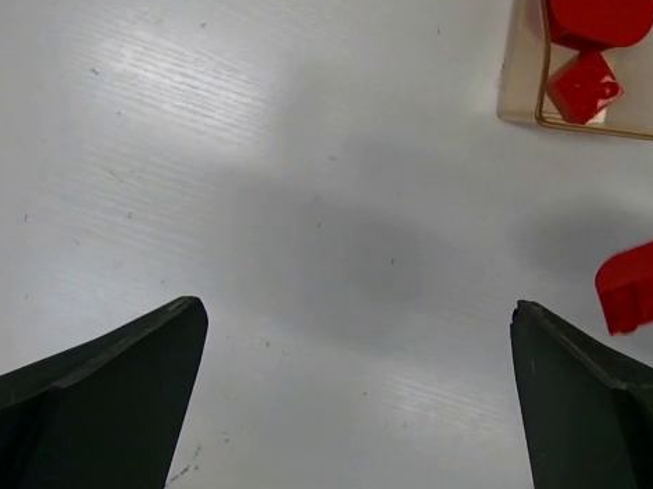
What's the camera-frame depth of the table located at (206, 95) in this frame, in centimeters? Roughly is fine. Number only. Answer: 31
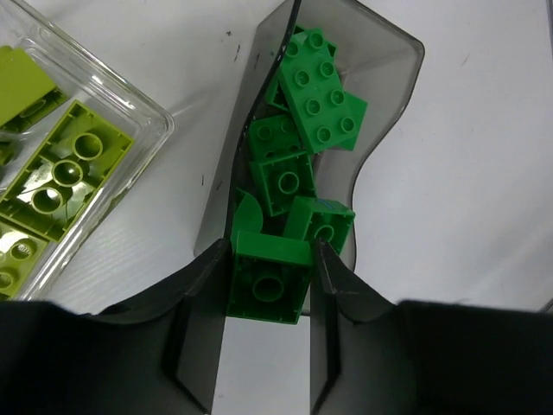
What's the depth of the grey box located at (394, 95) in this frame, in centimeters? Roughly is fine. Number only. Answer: 19
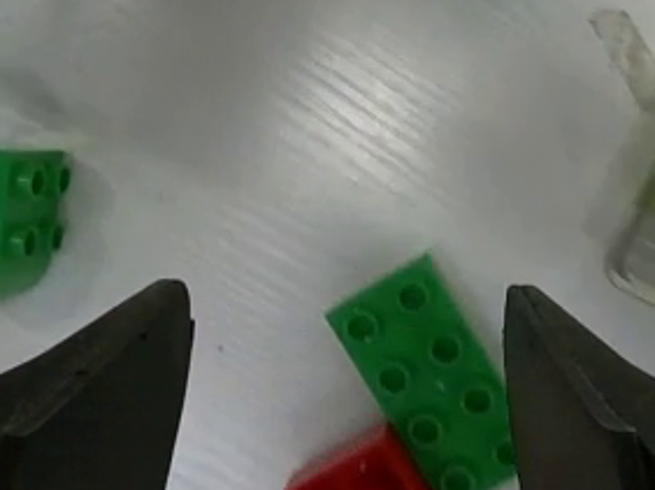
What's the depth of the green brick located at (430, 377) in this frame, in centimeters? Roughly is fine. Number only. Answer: 24
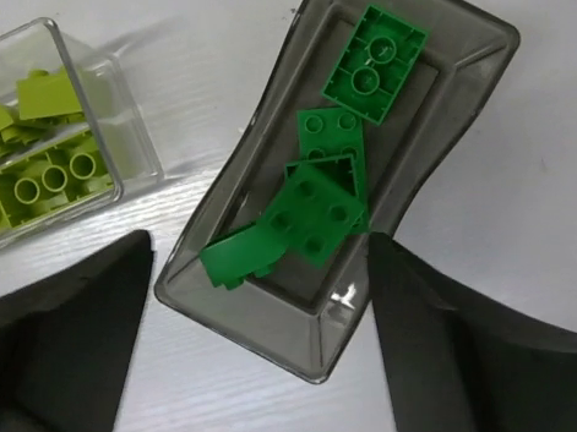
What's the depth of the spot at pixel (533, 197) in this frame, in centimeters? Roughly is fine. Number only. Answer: 25
